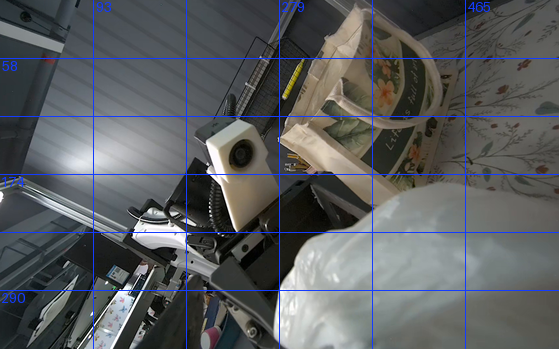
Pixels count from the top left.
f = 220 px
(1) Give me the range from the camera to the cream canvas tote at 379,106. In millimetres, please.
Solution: 358
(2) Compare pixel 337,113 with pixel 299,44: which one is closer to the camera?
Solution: pixel 337,113
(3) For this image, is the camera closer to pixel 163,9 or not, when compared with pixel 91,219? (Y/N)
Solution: Y
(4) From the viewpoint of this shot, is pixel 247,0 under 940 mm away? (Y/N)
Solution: Y
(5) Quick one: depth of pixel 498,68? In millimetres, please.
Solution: 396
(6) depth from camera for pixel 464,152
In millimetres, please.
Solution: 385
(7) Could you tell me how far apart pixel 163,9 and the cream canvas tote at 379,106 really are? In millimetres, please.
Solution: 698
